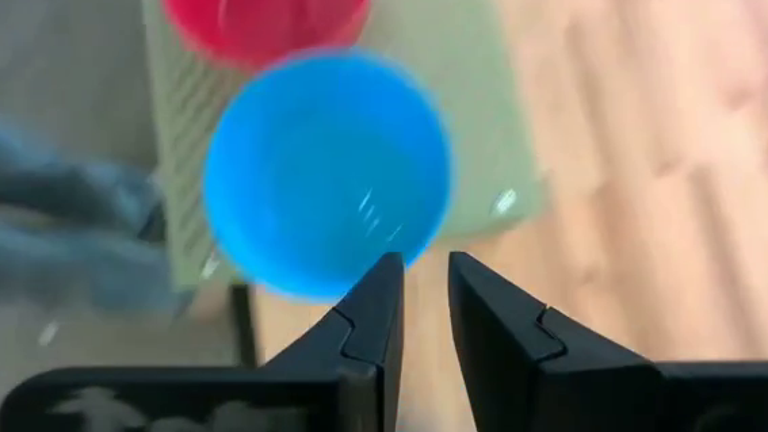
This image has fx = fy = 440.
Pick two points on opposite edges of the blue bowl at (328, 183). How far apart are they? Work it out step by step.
Actual size ≈ 11.8 cm
Edges: (212, 230), (438, 116)
Size in the image = √((438 - 212)² + (230 - 116)²) = 253 px
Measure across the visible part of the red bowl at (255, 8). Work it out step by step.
Actual size ≈ 10.4 cm
Edges: (168, 14), (367, 14)
Size in the image = 367 - 168 = 199 px
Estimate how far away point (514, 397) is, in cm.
6.9
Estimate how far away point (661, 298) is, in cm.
35.7
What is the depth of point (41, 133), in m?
1.32
